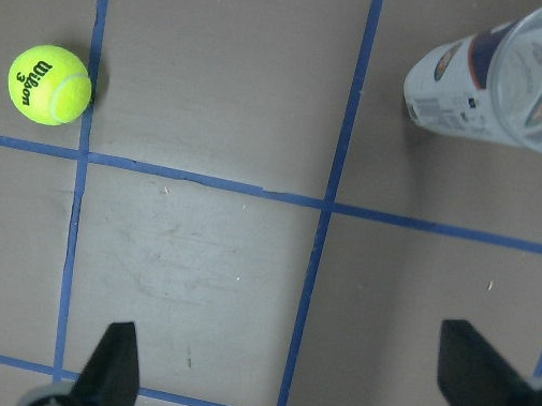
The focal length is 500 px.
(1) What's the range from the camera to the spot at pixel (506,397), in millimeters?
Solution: 108 mm
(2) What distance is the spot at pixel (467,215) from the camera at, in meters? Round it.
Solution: 0.47 m
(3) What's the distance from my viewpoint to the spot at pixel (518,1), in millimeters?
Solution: 430 mm
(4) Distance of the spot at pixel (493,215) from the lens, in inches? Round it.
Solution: 18 in
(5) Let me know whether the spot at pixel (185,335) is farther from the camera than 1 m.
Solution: no
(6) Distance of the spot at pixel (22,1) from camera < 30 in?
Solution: yes
